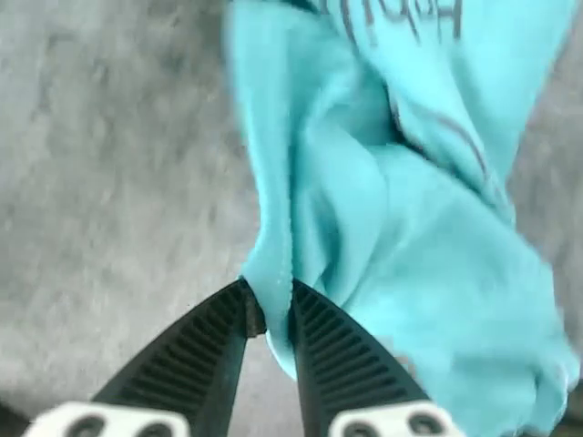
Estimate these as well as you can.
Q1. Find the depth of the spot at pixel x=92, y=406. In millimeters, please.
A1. It's 74 mm away.

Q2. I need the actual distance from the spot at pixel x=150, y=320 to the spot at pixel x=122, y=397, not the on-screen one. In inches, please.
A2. About 6.0 in.

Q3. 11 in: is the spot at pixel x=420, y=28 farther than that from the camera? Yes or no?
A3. No

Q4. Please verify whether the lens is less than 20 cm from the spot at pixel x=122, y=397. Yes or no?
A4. Yes

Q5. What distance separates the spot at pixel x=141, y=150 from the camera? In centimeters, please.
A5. Somewhere near 18.0 cm.

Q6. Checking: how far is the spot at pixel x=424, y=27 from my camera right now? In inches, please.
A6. Around 5.4 in.

